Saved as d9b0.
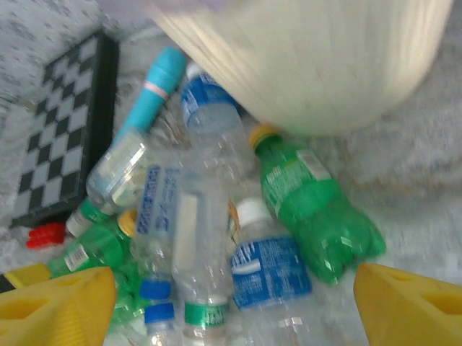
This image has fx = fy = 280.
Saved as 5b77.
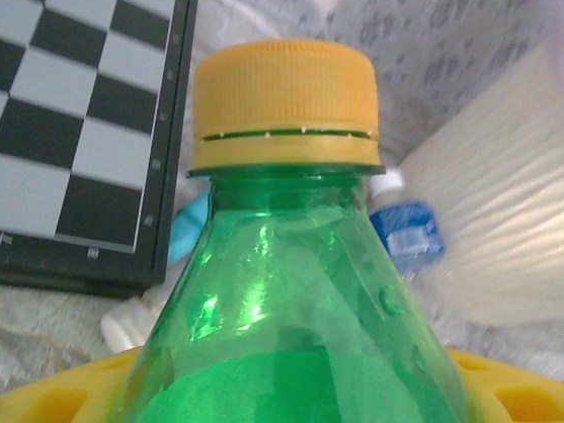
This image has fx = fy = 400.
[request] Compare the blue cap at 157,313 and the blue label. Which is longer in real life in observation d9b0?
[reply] The blue label.
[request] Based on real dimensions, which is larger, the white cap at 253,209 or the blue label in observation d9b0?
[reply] The blue label.
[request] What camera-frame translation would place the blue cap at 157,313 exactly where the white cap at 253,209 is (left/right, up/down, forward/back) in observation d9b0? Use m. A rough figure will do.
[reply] 0.09 metres to the right / 0.11 metres up / 0.02 metres back.
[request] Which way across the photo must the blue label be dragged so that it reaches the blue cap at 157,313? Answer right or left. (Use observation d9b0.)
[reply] Left.
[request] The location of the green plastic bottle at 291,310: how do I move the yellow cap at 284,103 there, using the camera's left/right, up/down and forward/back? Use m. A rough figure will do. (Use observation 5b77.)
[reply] 0.00 metres to the right / 0.03 metres down / 0.00 metres back.
